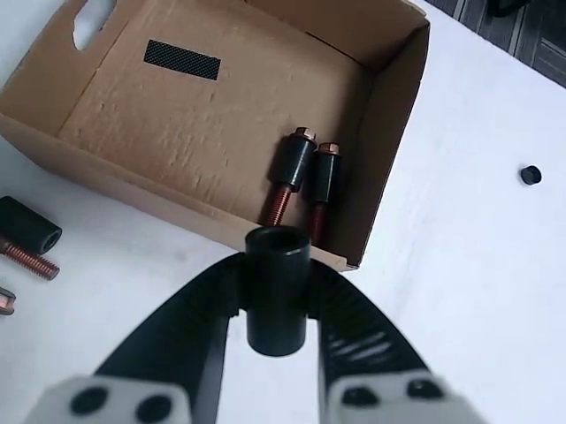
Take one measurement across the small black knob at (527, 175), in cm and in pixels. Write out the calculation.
Physical size ≈ 1.8 cm
Opposite edges: (519, 175), (541, 175)
Size in the image = 541 − 519 = 22 px
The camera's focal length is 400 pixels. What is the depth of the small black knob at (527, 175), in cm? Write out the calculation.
Distance from the camera = focal length × physical size ÷ size in the image = 400 × 1.8 ÷ 22 = 32.7 cm
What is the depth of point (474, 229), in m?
0.31
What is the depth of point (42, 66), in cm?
20.5
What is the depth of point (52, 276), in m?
0.22
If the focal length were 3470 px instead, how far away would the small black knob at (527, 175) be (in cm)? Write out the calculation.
Distance from the camera = focal length × physical size ÷ size in the image = 3470 × 1.8 ÷ 22 = 283.9 cm
